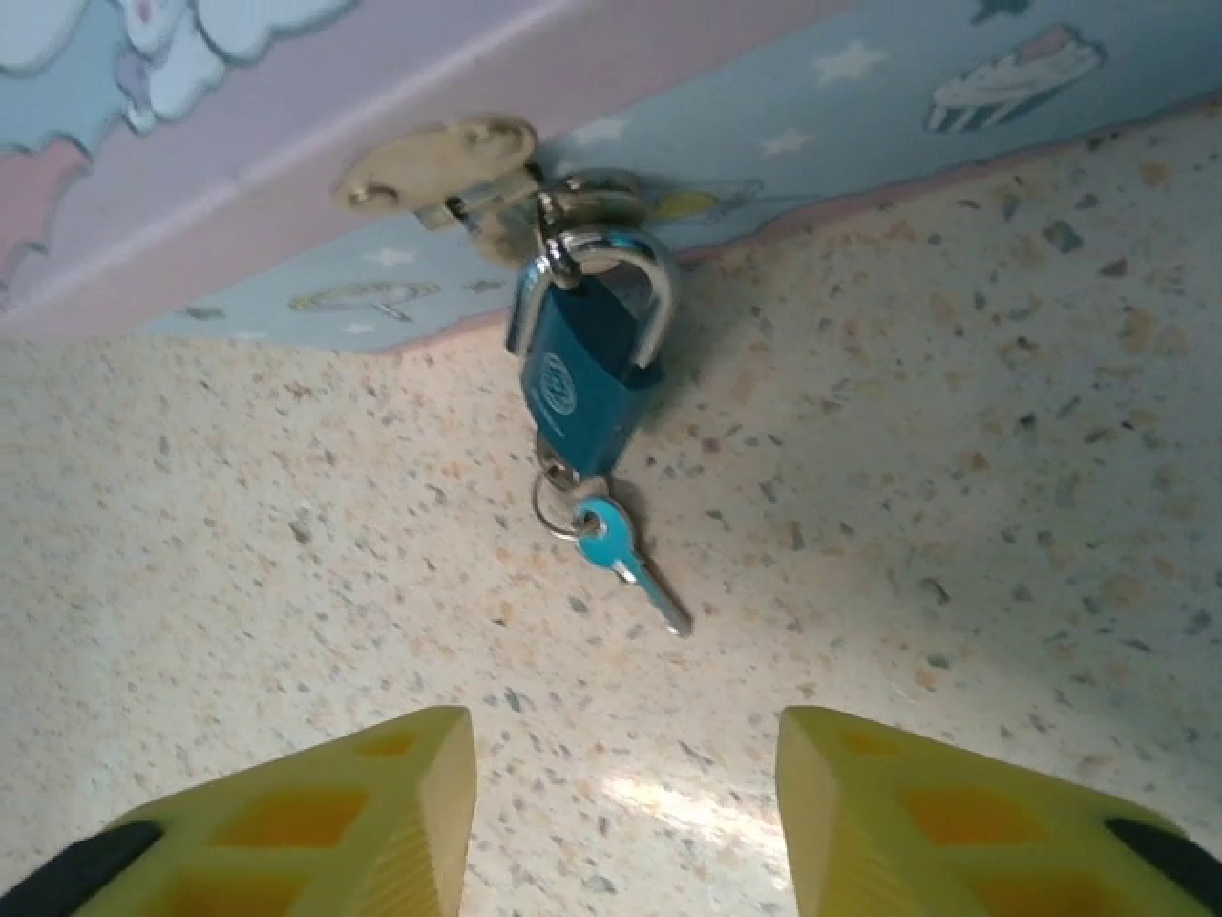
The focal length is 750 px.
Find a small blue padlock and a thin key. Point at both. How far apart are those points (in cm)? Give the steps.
Small blue padlock: pixel (592, 367), depth ≈ 10.6 cm
Thin key: pixel (608, 545), depth ≈ 13.4 cm
Offset in the image plane ≈ 2.8 cm
Depth offset = 13.4 - 10.6 = 2.8 cm
Total distance = sqrt(offset in the image plane^2 + depth offset^2) = sqrt(2.8^2 + 2.8^2) = 4.0 cm
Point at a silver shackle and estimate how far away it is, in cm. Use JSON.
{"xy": [579, 247], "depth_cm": 9.4}
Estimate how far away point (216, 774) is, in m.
0.207
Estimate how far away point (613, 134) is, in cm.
7.7
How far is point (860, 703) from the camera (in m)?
0.116
